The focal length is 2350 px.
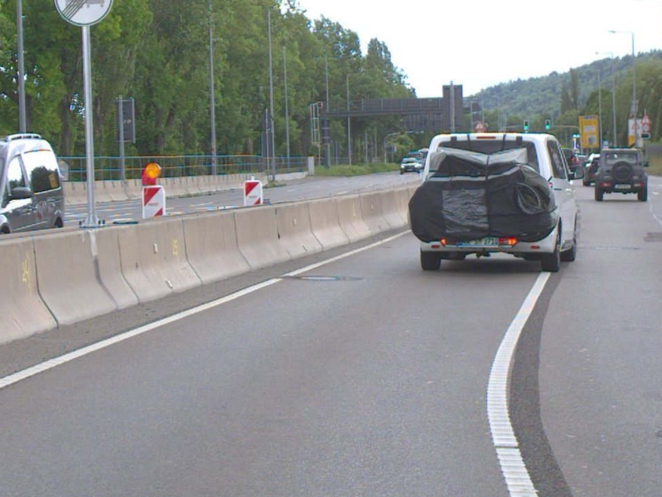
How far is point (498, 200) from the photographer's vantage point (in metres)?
29.7

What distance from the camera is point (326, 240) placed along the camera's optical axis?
36.2 m

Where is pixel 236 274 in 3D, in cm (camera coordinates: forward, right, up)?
(2839, -115, -31)

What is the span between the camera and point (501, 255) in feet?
101

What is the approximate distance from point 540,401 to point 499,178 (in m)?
14.5

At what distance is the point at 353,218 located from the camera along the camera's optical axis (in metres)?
40.3

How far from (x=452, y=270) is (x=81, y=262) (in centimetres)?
1062

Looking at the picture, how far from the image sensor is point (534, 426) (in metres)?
13.9

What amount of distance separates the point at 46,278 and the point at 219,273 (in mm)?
7538

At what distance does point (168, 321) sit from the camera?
21.4 meters

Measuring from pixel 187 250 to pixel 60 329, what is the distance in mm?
6552

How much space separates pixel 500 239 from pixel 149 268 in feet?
22.0

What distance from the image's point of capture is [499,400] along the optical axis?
50.0 feet

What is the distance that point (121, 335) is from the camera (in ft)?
64.7

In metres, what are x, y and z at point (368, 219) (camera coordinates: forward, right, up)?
(42.14, 0.66, 0.52)

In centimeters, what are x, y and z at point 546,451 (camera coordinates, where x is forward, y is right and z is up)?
(1282, 116, -109)

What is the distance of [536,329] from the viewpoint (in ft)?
70.1

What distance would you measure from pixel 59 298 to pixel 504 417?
282 inches
